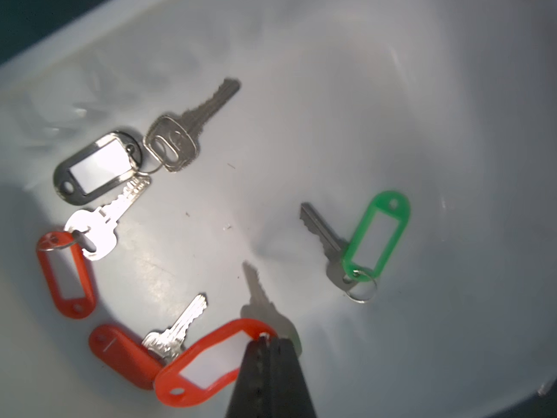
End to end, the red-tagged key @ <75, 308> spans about 45 millimetres.
